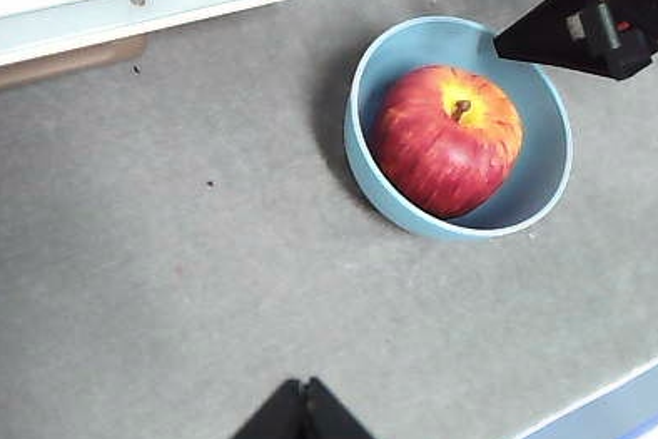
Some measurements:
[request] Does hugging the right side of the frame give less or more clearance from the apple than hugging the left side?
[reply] less
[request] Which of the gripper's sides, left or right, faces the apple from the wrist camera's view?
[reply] right
